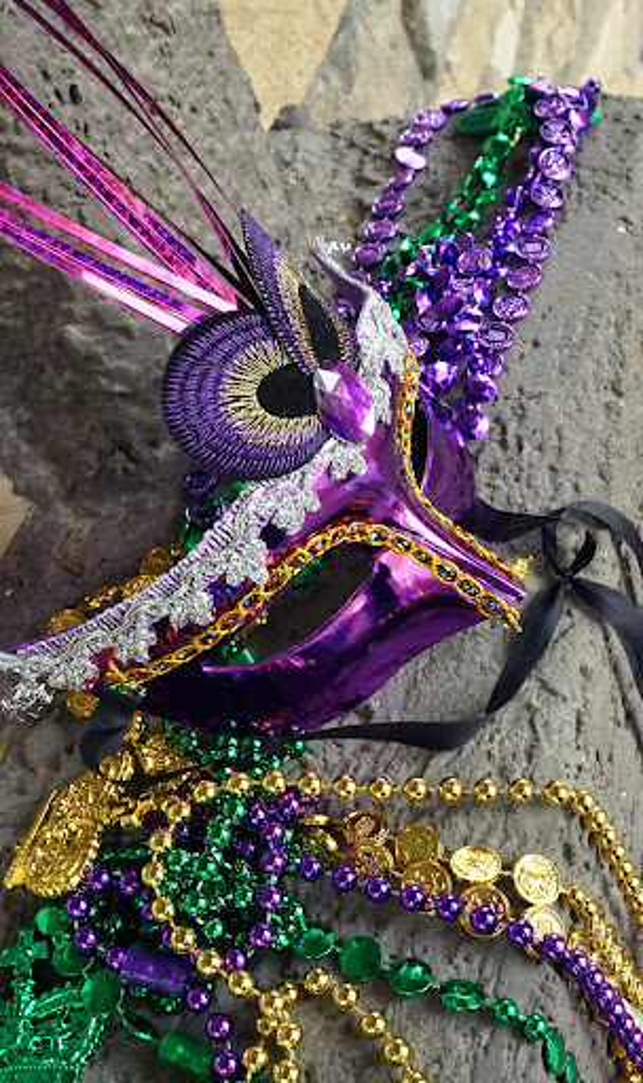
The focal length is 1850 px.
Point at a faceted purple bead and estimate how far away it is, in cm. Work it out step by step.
Pixel: (343, 402)
Opposite edges: (326, 364), (362, 443)
Apparent size = sqrt((362 - 326)^2 + (443 - 364)^2) = 87 px
True size ≈ 2.3 cm
Depth = focal length * true size / apparent size = 1850 * 2.3 / 87 = 48.9 cm
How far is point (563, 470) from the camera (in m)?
0.58
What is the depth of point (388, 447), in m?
0.51
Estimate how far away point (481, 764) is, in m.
0.52
